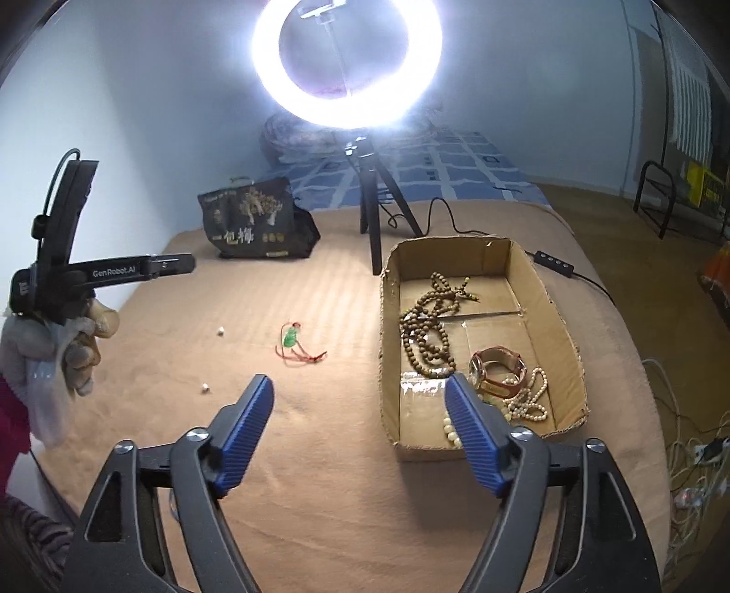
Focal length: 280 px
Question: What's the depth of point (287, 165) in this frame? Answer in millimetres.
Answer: ~1100 mm.

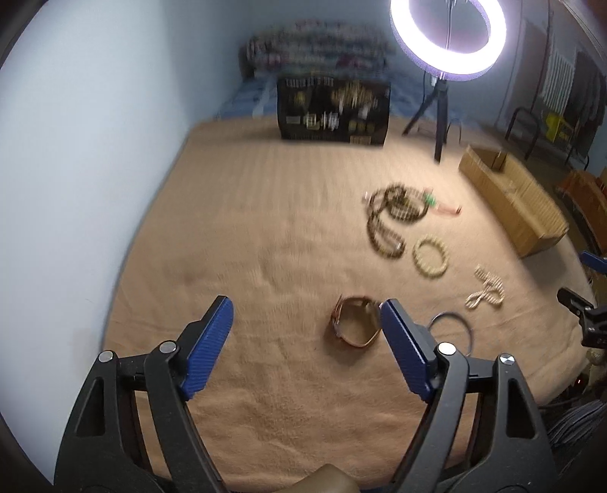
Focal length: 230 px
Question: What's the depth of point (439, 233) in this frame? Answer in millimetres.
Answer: ~316 mm.

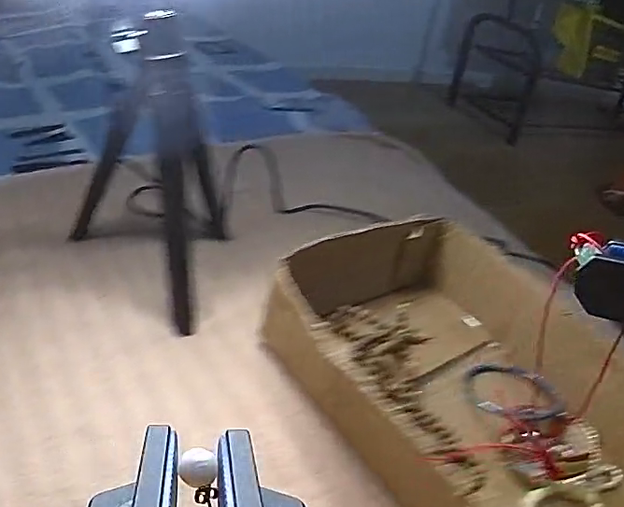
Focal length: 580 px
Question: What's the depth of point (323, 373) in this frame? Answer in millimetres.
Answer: ~309 mm.

